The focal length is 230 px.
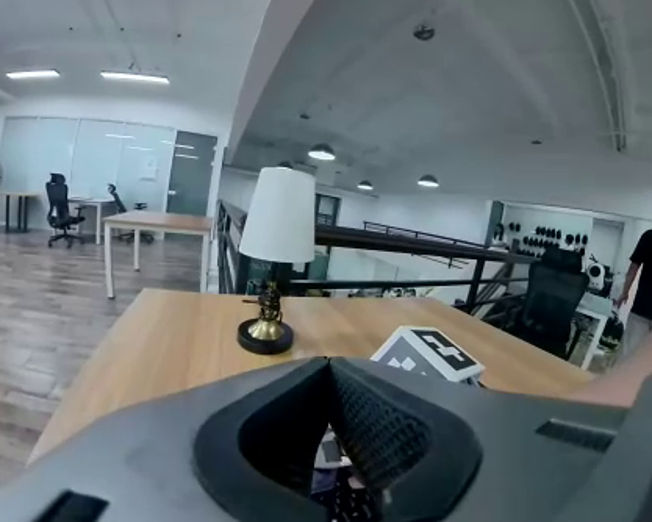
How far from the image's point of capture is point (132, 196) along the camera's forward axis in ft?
11.801

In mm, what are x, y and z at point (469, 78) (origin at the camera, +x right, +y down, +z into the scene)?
(2078, -2560, 2510)

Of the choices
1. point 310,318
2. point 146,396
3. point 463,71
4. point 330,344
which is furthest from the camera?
point 463,71

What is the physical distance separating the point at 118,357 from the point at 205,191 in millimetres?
4763

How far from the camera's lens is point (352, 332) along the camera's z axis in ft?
2.098

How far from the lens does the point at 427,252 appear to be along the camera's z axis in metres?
1.169

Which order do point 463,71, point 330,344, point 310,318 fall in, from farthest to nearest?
point 463,71
point 310,318
point 330,344

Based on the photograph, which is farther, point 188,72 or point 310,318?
point 188,72

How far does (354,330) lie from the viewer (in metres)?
0.652

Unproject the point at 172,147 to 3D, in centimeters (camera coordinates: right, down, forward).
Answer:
(-297.7, -216.4, 378.4)

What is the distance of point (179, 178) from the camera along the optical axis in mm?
4003

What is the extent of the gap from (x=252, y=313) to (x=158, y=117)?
5041 millimetres

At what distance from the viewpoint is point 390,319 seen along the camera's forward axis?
29.82 inches

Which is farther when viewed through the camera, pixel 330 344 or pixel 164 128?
pixel 164 128

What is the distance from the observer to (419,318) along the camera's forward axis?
0.804 m

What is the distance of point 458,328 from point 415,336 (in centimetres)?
71.1

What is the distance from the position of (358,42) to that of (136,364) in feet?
11.787

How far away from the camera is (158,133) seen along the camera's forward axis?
11.736 feet

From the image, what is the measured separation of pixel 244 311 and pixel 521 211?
7.331 m

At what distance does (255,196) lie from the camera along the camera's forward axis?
0.426m

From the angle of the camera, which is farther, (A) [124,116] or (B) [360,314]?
(A) [124,116]

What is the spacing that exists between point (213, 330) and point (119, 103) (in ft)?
17.660

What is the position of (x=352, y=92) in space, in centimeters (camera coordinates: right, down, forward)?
(46.9, -287.4, 346.9)
